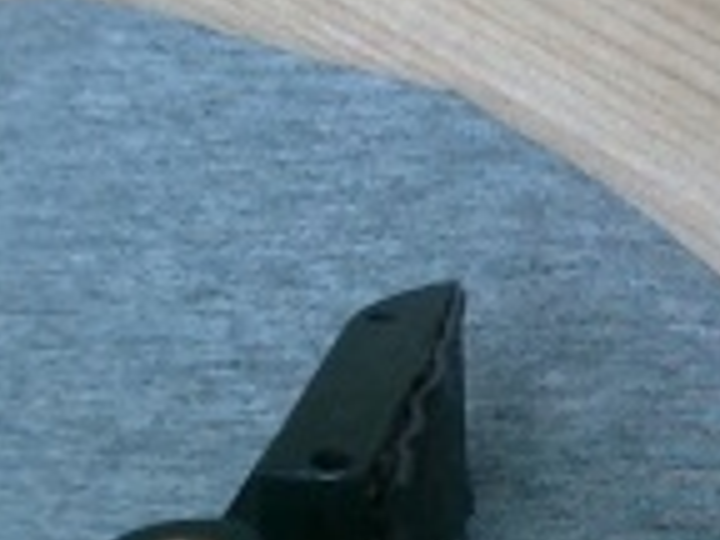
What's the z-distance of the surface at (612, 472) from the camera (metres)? 0.103 m
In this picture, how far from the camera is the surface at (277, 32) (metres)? 0.137 m
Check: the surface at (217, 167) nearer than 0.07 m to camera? no
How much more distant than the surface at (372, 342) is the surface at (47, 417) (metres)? 0.037 m
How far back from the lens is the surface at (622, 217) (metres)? 0.112 m
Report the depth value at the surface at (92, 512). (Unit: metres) 0.119 m
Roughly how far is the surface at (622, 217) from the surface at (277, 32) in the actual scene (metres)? 0.050 m
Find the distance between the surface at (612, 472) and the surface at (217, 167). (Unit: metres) 0.055 m
